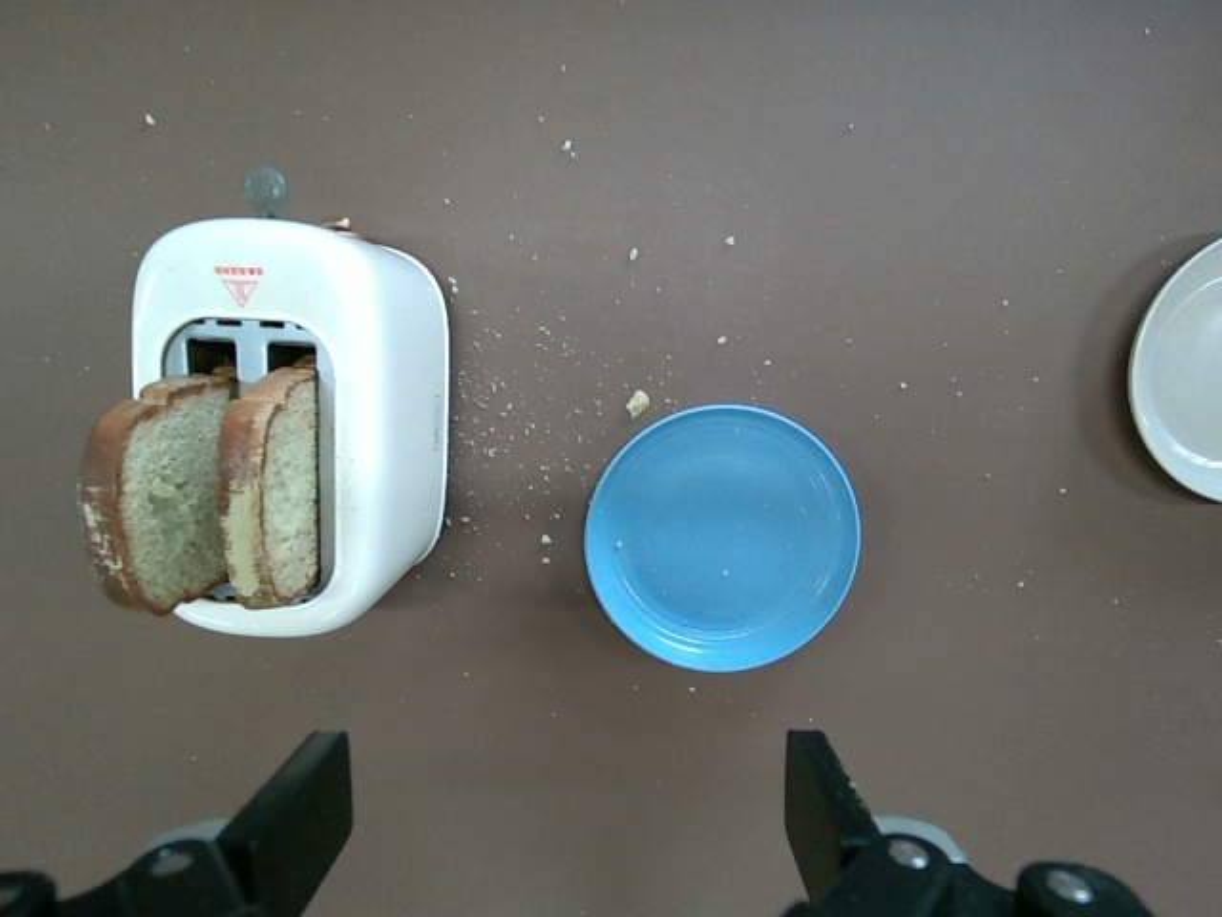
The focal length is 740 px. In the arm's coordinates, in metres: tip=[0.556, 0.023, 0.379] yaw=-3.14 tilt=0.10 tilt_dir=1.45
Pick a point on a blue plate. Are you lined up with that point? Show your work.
Blue plate: pixel (722, 524)
Spot straight below the gripper: (609, 452)
Offset right in the image ≈ 0.082 m
Offset up in the image ≈ -0.053 m
Image right, in the arm's axes = (cos(yaw), sin(yaw)) = (cos(-3.14), sin(-3.14)) = (-1.000, -0.002)
Image up, in the arm's axes = (-sin(yaw), cos(yaw)) = (0.002, -1.000)
Move = offset right * image right + offset up * image up = 0.082 * (-1.000, -0.002) + (-0.053) * (0.002, -1.000) = (-0.082, 0.053) m
New position = tip + move = (0.556, 0.023) + (-0.082, 0.053) = (0.474, 0.076) m
Distance to move = sqrt((-0.082)^2 + 0.053^2) = 0.098 m
Lined up (within 0.02 m)? 0.098 >= 0.02, so no
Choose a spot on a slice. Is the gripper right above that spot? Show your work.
Slice: pixel (146, 486)
Spot straight below the gripper: (609, 452)
Offset right in the image ≈ -0.201 m
Offset up in the image ≈ 0.026 m (as if seen from straight overhead; perspective puts the point's pixel below the landing spot)
Image right, in the arm's axes = (cos(yaw), sin(yaw)) = (cos(-3.14), sin(-3.14)) = (-1.000, -0.002)
Image up, in the arm's axes = (-sin(yaw), cos(yaw)) = (0.002, -1.000)
Move = offset right * image right + offset up * image up = -0.201 * (-1.000, -0.002) + 0.026 * (0.002, -1.000) = (0.201, -0.026) m
New position = tip + move = (0.556, 0.023) + (0.201, -0.026) = (0.757, -0.003) m
Distance to move = sqrt(0.201^2 + (-0.026)^2) = 0.203 m
Lined up (within 0.02 m)? 0.203 >= 0.02, so no
